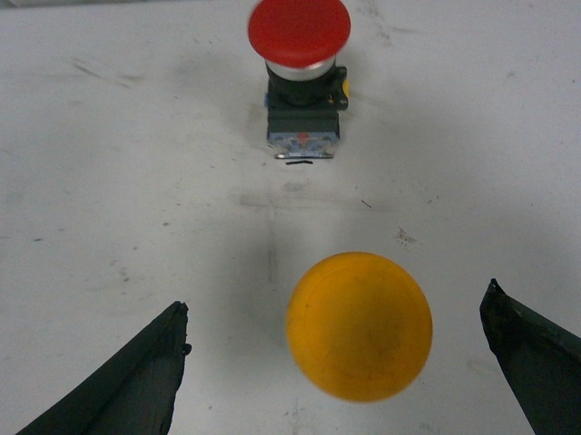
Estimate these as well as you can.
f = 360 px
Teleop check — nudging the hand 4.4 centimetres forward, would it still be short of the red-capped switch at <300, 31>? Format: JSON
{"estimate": true}
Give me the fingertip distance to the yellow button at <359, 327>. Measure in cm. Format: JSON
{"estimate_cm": 1.4}
